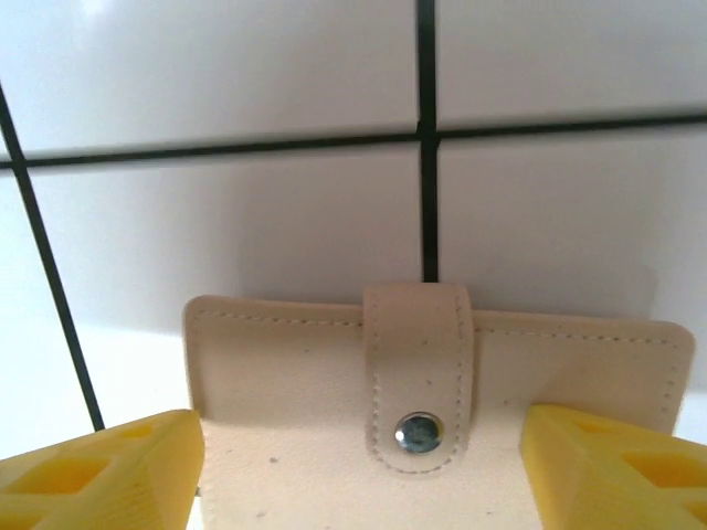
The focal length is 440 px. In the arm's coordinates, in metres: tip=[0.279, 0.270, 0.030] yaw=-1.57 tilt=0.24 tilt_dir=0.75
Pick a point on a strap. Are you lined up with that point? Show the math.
Strap: at (419, 332)
Where the gripper would land: (363, 428)
Offset right in the image ≈ 0.011 m
Offset up in the image ≈ 0.022 m
Image right, in the arm's axes = (cos(yaw), sin(yaw)) = (cos(-1.57), sin(-1.57)) = (0.001, -1.000)
Image up, in the arm's axes = (-sin(yaw), cos(yaw)) = (1.000, 0.001)
Move = offset right × image right + offset up × image up = 0.011 × (0.001, -1.000) + 0.022 × (1.000, 0.001) = (0.022, -0.011) m
New position = tip + move = (0.279, 0.270) + (0.022, -0.011) = (0.301, 0.259) m
Length of the move = √(0.022² + (-0.011)²) = 0.025 m
Lined up (within 0.02 m)? 0.025 ≥ 0.02, so no
